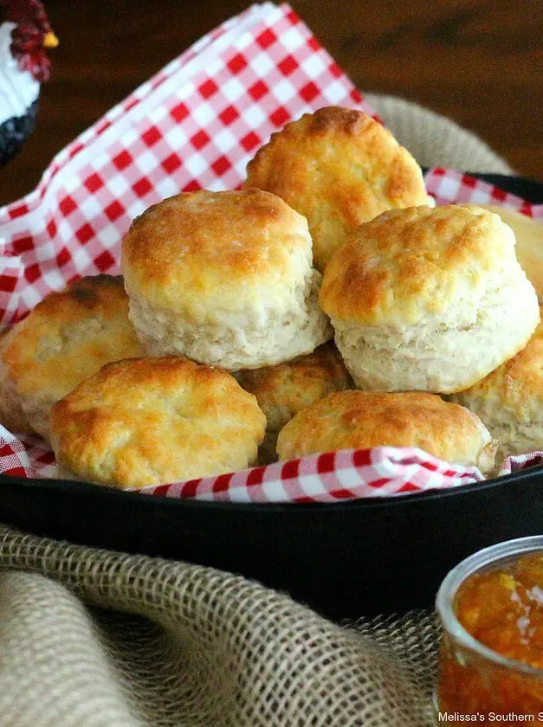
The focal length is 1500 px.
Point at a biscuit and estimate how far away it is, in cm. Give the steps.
Pixel: (388, 427)
Edge pixels: (289, 422), (488, 433)
Span in pixels = √((488 − 289)² + (433 − 422)²) = 199 px
Real span ≈ 6.1 cm
Depth = focal length × real span / span in pixels = 1500 × 6.1 / 199 = 46.0 cm
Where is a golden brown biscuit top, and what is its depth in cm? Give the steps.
Pixel: (157, 422)
Edge pixels: (51, 427), (264, 417)
Span in pixels = √((264 − 51)² + (427 − 417)²) = 213 px
Real span ≈ 6.8 cm
Depth = focal length × real span / span in pixels = 1500 × 6.8 / 213 = 47.9 cm
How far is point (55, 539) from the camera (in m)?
0.470
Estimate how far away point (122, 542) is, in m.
0.458
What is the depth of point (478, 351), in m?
0.476
